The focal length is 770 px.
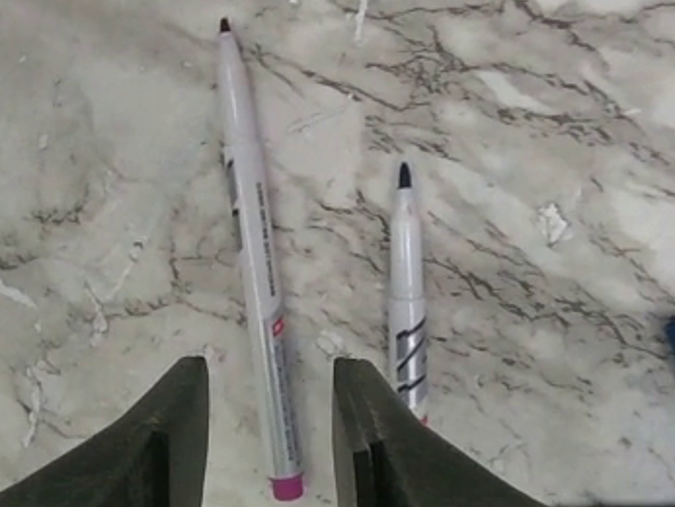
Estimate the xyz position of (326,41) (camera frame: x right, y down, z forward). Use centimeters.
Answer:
(-0.3, -5.6, 20.6)

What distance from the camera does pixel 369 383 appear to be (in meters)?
0.124

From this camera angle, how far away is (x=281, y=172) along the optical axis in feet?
0.692

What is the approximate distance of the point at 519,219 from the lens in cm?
20.8

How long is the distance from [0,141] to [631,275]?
0.585ft

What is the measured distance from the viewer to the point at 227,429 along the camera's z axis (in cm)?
22.1

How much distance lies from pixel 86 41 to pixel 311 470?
0.136 meters

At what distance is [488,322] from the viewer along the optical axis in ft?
0.696

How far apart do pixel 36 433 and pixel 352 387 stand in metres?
0.140

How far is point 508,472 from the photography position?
8.53 inches

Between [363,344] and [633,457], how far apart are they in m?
0.081

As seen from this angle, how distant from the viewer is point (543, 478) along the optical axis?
216 millimetres

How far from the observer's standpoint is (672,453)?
0.213 metres

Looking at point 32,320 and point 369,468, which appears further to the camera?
point 32,320

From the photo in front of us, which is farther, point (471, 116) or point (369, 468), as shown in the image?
point (471, 116)

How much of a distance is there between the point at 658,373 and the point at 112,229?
15.6 cm

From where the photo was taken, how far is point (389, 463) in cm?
9.1

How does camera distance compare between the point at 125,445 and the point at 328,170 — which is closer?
the point at 125,445

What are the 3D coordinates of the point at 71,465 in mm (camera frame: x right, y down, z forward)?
(-32, 25, 90)

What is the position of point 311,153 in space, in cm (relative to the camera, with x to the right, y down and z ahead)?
(-0.7, -2.7, 21.0)

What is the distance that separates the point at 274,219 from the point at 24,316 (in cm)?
8.0
